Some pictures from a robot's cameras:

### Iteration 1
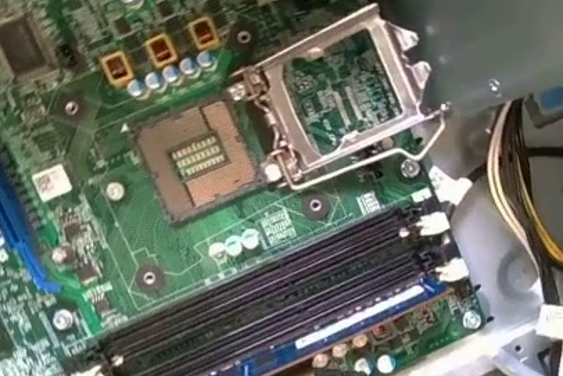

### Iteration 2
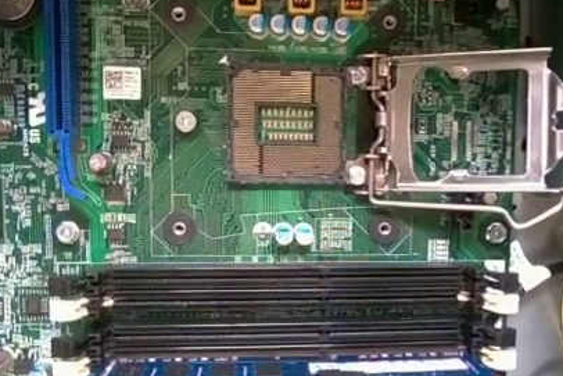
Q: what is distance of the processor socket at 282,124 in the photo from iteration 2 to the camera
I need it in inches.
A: About 7.8 inches.
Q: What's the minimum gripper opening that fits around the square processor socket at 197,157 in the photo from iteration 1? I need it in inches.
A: About 1.5 inches.
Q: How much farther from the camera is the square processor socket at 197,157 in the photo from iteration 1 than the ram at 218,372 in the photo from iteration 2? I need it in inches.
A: 1.8 inches.
